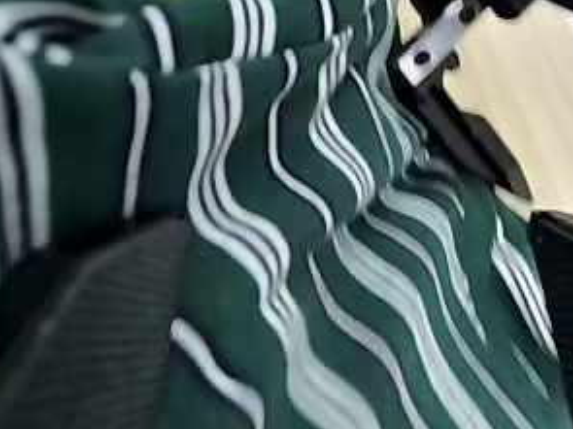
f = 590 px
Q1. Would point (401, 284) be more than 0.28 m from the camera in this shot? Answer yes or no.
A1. No

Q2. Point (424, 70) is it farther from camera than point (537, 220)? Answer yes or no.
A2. Yes

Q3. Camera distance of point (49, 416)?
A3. 0.063 m

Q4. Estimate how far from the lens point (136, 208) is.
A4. 0.096 m

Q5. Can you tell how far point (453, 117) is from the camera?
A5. 0.248 m

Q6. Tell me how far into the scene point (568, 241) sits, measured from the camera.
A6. 0.084 m

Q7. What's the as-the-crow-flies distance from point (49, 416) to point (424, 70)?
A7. 0.195 m

